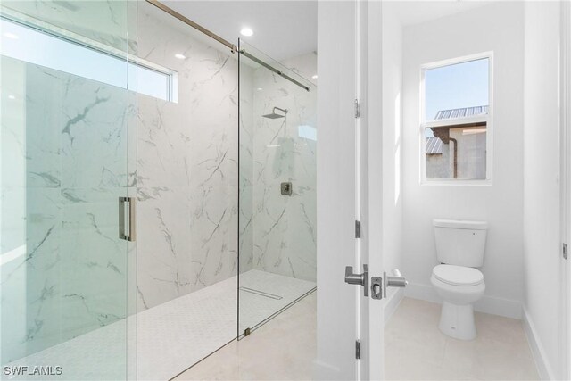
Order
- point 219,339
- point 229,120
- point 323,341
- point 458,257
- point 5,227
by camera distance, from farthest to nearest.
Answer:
point 229,120 > point 458,257 > point 219,339 > point 323,341 > point 5,227

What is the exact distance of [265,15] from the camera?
242cm

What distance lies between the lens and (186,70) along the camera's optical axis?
276cm

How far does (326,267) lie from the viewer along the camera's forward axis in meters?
1.57

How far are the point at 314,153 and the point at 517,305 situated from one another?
213cm

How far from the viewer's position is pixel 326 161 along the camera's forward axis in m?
1.56

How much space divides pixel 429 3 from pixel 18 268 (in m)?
3.29

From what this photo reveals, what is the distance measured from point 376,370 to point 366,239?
13.9 inches

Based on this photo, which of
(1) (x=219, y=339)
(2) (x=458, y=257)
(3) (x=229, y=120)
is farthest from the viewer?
(3) (x=229, y=120)

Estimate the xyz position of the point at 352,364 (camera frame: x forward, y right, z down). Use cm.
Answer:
(148, 35, 91)

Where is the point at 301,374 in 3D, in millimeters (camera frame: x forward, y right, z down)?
(1671, 92, 1081)

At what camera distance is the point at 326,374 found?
1548mm

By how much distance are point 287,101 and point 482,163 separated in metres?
1.85

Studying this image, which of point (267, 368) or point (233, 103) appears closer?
point (267, 368)

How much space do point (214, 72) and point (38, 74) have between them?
1.97 meters

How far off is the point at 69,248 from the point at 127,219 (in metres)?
0.26

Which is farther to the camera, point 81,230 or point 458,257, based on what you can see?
point 458,257

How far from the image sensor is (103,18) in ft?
4.57

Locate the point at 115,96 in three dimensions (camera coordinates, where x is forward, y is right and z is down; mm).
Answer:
(1423, -852, -469)

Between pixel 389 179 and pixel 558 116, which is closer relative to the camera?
pixel 558 116

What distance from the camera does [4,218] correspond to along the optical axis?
118 cm

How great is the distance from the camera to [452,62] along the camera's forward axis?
8.80 feet

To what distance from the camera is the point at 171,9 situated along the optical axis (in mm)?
2348
